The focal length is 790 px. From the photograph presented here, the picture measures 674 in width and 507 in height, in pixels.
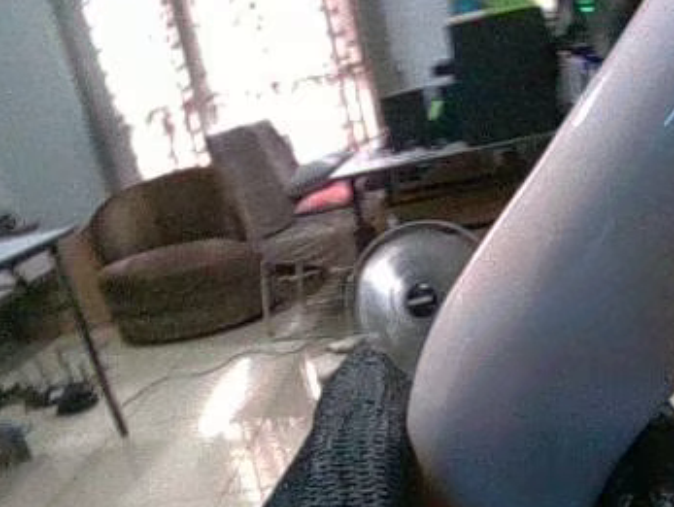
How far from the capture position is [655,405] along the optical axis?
0.068 metres

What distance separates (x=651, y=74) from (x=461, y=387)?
32mm

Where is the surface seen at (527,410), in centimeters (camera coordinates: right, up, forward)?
(1.7, -1.4, 6.8)

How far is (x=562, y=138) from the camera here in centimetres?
7.3

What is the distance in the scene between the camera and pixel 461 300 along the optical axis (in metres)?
0.075

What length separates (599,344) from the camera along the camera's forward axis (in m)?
0.066

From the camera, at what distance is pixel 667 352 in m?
0.066

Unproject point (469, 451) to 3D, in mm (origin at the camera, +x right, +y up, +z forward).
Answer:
(12, -18, 71)

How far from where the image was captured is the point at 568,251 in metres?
0.066

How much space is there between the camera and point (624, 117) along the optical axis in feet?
0.217

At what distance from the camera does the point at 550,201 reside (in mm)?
69

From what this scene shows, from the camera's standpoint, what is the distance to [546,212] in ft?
0.227

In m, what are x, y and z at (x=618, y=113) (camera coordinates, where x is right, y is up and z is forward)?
(0.024, 0.012, 0.067)
